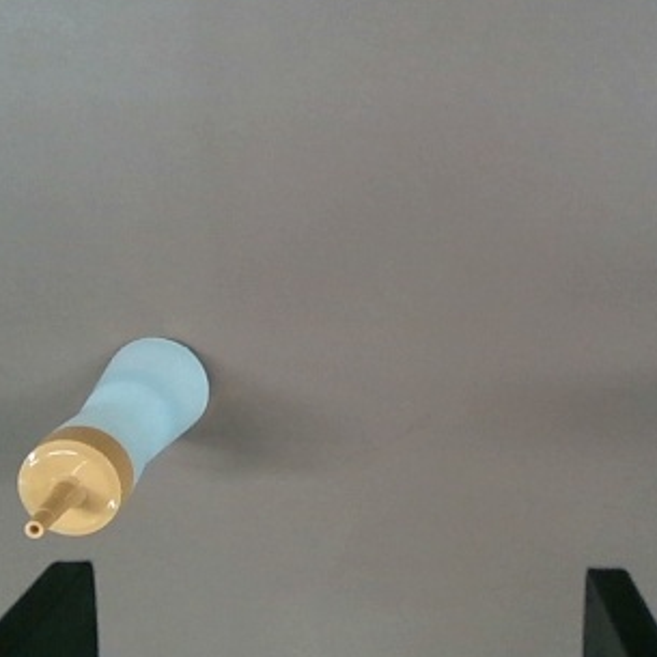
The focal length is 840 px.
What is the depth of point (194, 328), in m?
0.56
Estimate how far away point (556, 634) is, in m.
0.61
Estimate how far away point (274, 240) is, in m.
0.55
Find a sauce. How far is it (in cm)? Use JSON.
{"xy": [119, 440], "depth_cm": 43.0}
